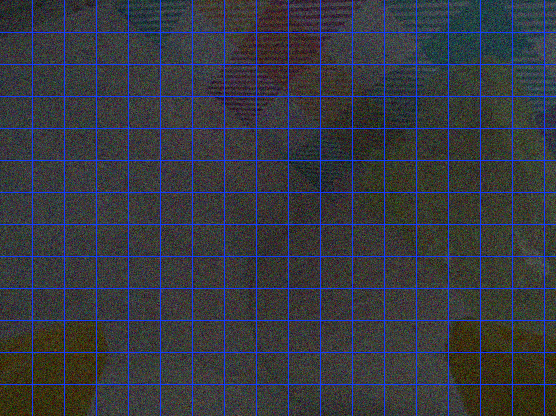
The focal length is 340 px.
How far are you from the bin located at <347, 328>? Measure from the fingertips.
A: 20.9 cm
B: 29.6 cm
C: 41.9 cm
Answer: A
